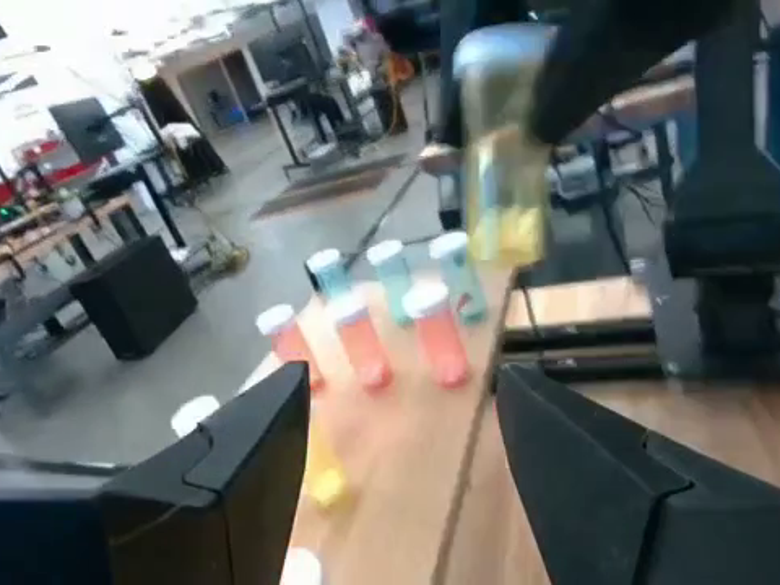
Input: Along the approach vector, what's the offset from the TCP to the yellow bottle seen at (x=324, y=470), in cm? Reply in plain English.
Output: Counting only the direction the gripper points, the yellow bottle seen at (x=324, y=470) is ahead of the jaw tips by 12.8 centimetres.
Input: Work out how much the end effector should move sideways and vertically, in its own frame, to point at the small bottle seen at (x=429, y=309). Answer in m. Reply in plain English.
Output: To center the small bottle seen at (x=429, y=309) on the tool axis, the gripper moves 0.025 metres to the right and 0.054 metres down.
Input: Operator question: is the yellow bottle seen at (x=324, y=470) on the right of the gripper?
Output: No.
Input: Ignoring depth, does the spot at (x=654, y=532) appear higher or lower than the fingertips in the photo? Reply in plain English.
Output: The spot at (x=654, y=532) is lower in the photo.
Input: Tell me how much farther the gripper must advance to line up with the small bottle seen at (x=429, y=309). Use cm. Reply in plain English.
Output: Moving straight along its axis, the tool tip reaches the level of the small bottle seen at (x=429, y=309) after 18.3 centimetres.
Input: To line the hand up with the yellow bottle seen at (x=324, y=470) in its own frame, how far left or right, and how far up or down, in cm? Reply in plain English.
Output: The sideways and vertical offset from the gripper's axis to the yellow bottle seen at (x=324, y=470) is 3.2 centimetres to the left and 12.1 centimetres down.
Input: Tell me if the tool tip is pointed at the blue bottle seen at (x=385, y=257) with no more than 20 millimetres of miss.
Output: No.
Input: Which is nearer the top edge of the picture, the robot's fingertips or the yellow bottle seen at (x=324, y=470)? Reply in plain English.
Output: The robot's fingertips are closer to the top edge than the yellow bottle seen at (x=324, y=470).
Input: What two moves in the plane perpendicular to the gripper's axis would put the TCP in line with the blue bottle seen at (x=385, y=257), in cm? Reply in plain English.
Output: The alignment correction needed for the blue bottle seen at (x=385, y=257) in the end effector's frame is 0.3 centimetres to the right and 4.8 centimetres down.
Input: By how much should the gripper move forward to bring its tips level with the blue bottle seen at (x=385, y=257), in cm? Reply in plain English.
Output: The forward distance from the fingertips along the gripper's axis to the blue bottle seen at (x=385, y=257) is 27.1 centimetres.
